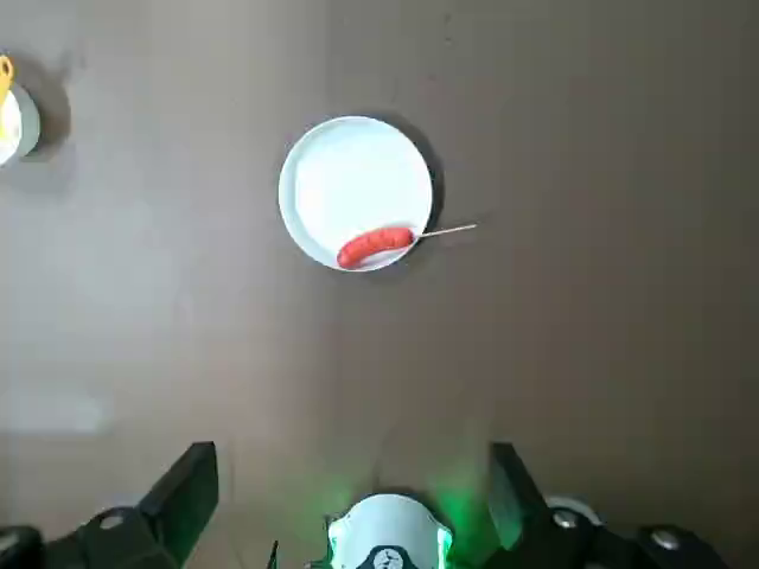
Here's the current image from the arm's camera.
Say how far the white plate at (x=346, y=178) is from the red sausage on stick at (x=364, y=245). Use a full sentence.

The distance separating the white plate at (x=346, y=178) and the red sausage on stick at (x=364, y=245) is roughly 0.086 m.

